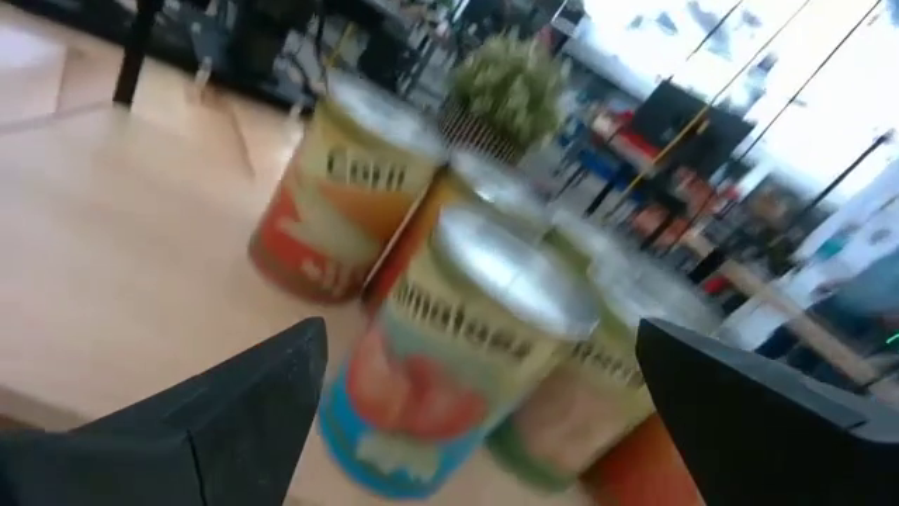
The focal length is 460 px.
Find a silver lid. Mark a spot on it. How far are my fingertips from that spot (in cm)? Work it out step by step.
Where the fingertips would meet: at (490, 332), depth ≈ 10.9 cm
Silver lid: at (513, 269), depth ≈ 16.6 cm
Forward = object depth − fingertip depth = 16.6 − 10.9 = 5.7 cm
Right of the fingertips ≈ 1.4 cm
Down from the fingertips ≈ -1.3 cm
Distance = √(forward² + right² + down²) = √(5.7² + 1.4² + (-1.3)²) = 6.0 cm
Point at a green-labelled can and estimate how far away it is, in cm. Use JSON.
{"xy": [587, 402], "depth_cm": 18.8}
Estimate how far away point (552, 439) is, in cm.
19.7
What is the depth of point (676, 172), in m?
2.683
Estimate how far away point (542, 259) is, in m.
0.194
